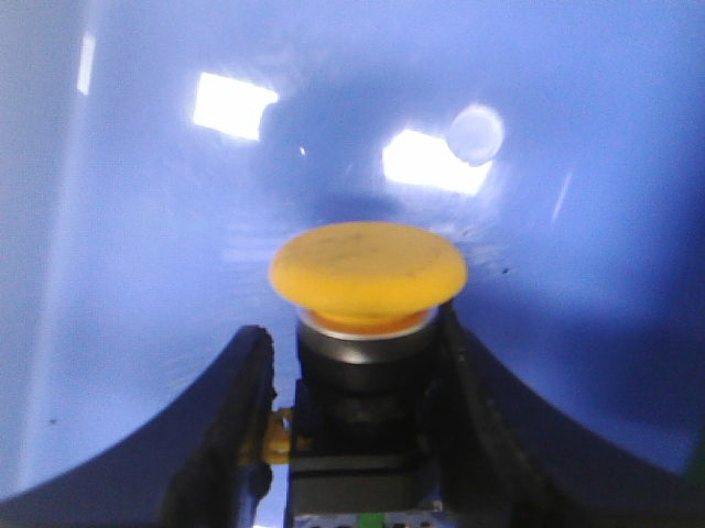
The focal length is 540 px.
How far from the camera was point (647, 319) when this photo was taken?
153mm

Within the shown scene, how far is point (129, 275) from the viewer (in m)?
0.154

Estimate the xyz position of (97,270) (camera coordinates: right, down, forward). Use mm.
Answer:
(-72, 8, 154)

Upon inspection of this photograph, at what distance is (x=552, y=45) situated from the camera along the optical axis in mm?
138

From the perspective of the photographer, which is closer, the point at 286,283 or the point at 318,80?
the point at 286,283

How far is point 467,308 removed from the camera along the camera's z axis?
6.13 inches

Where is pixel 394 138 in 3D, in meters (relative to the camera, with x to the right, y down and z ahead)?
(0.011, -0.028, 0.145)

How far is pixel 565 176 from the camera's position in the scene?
0.481ft

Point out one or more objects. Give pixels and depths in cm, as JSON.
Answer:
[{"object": "button", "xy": [367, 275], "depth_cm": 10.2}]

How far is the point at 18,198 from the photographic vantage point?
139mm

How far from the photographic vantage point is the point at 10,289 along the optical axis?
14.5 cm

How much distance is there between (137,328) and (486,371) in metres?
0.107

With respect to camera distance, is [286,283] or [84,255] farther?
[84,255]

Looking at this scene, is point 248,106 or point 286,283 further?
point 248,106

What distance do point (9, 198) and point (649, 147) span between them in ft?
0.540

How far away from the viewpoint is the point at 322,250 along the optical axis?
0.373 feet

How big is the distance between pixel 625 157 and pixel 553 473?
10.7 cm

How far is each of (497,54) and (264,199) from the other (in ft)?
0.235
